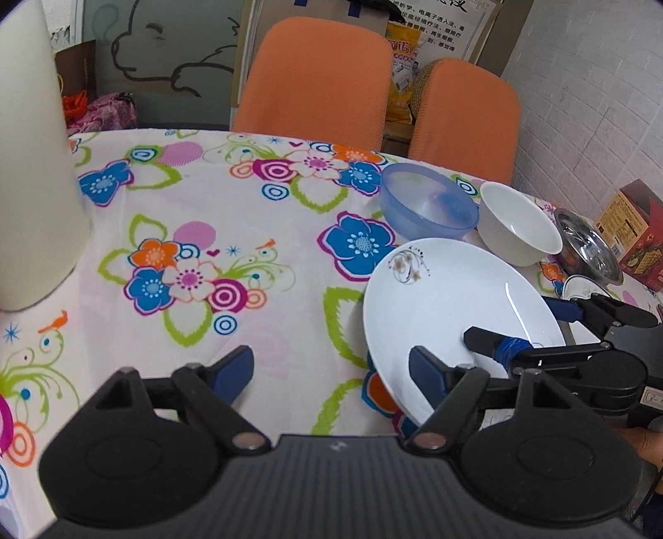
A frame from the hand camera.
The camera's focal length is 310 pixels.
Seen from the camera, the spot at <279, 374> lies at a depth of 17.2 centimeters.
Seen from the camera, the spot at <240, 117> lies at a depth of 66.4 centimeters.
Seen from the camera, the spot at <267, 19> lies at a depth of 69.9 centimeters.
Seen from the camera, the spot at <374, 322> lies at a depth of 17.8 centimeters.
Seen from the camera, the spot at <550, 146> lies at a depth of 79.6 centimeters.
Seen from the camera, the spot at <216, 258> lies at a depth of 21.3 centimeters.
